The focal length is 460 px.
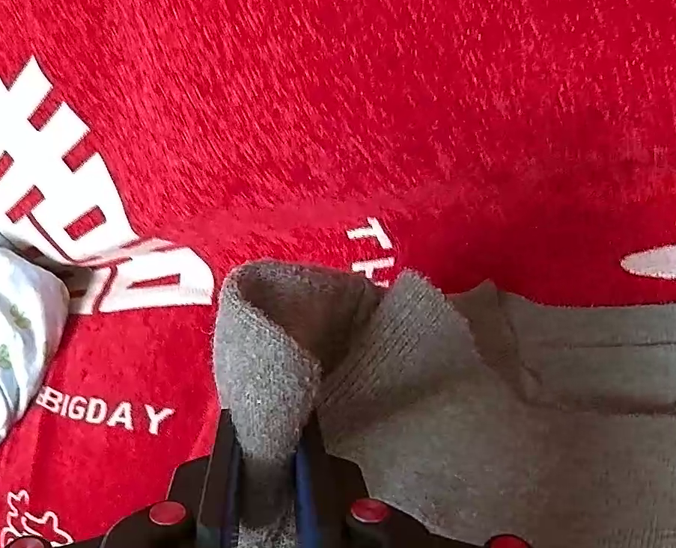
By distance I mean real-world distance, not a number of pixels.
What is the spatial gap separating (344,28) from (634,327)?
19.0cm

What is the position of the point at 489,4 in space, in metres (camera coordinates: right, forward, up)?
(0.060, 0.144, 0.100)

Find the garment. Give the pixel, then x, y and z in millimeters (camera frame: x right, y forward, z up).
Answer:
(612, 471), at (128, 167, -84)

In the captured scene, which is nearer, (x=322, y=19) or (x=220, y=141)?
(x=322, y=19)

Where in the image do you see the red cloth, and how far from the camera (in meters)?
[350, 21], 0.169 meters

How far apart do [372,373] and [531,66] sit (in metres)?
0.133

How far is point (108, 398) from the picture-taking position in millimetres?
398

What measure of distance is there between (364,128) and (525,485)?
17.3 centimetres

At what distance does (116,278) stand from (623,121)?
53.0 cm

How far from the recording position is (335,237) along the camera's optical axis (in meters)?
0.334

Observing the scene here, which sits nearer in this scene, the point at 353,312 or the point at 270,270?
the point at 270,270

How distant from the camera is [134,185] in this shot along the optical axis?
0.336 m

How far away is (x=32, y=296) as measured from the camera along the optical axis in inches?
17.55

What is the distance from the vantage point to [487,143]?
0.197m

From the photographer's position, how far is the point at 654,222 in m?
0.208

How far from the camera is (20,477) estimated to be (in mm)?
395

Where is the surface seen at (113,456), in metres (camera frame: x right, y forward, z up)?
(-0.200, 0.358, -0.166)

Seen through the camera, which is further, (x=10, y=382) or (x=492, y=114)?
(x=10, y=382)

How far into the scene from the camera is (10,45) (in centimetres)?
27.5
